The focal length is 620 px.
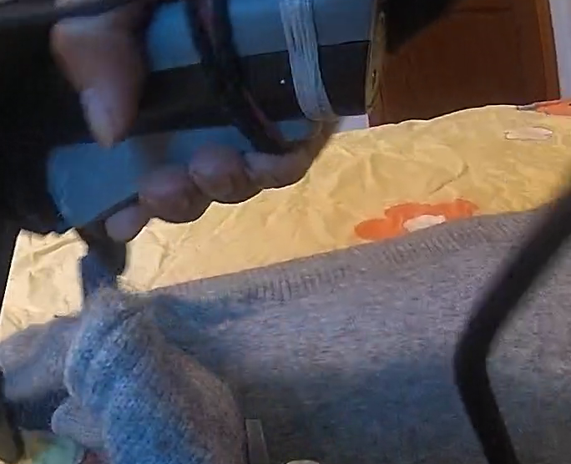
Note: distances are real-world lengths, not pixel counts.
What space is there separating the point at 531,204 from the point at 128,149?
360mm

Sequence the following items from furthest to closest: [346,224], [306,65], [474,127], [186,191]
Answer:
[474,127] → [346,224] → [186,191] → [306,65]

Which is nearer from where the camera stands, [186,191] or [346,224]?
[186,191]

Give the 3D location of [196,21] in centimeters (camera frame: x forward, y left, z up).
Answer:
(14.1, 2.0, 5.0)

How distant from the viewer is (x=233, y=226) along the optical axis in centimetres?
50.8

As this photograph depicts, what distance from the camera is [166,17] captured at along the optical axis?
143 millimetres

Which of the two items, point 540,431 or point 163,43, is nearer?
point 163,43

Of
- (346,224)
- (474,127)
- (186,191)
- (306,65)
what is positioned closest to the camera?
(306,65)

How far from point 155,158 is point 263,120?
0.04 m

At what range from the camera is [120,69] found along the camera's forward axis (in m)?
0.15

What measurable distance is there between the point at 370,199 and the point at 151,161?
0.36 metres

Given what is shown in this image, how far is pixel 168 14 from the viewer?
5.64 inches

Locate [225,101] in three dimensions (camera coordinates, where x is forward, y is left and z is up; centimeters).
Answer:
(14.7, 1.4, 3.1)

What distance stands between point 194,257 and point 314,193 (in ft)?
0.49

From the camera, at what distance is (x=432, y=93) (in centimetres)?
248.1

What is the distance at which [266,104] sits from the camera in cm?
14.8

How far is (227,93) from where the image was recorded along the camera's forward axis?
0.479ft

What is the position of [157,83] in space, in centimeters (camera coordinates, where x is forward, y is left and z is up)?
(15.1, 3.1, 3.8)

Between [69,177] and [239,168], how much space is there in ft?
0.18

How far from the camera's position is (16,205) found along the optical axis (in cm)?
18.8

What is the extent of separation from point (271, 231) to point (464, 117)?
0.41 metres

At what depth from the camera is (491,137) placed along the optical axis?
0.66 meters
